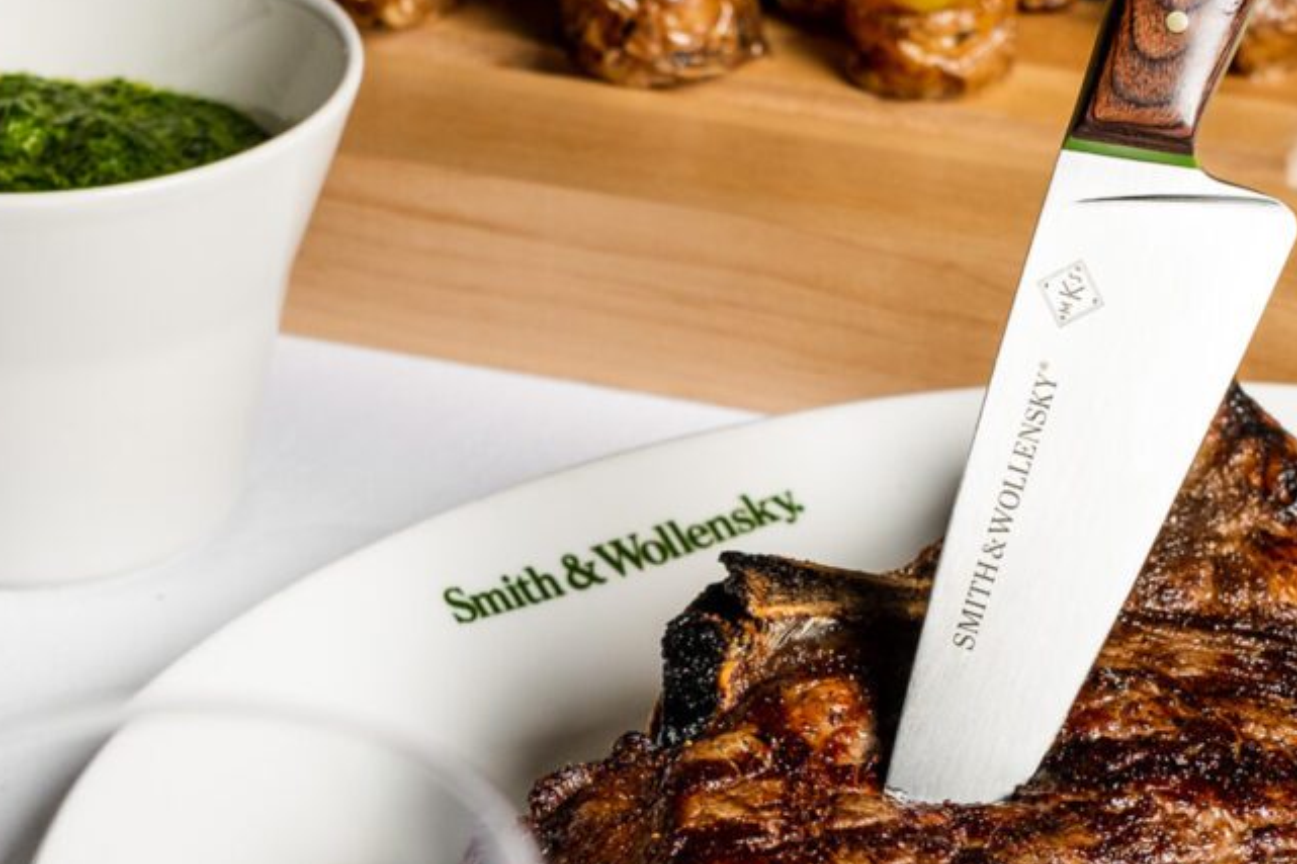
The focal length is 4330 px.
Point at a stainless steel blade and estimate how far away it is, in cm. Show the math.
Pixel: (1077, 450)
Edge pixels: (939, 798), (1188, 164)
Span in pixels = √((1188 - 939)² + (798 - 164)²) = 681 px
Actual span ≈ 9.3 cm
Distance = focal length × actual span / span in pixels = 4330 × 9.3 / 681 = 59.1 cm
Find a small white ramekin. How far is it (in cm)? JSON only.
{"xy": [29, 296], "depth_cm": 66.1}
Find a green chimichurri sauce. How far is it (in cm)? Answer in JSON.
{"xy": [7, 132], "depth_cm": 69.3}
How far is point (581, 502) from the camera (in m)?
0.691
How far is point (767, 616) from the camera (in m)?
0.607
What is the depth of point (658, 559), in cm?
68.4
